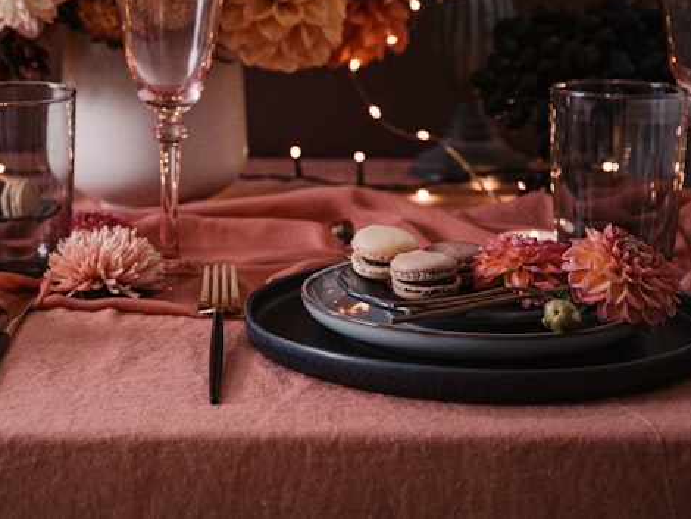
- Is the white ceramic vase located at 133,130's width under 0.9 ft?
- Yes.
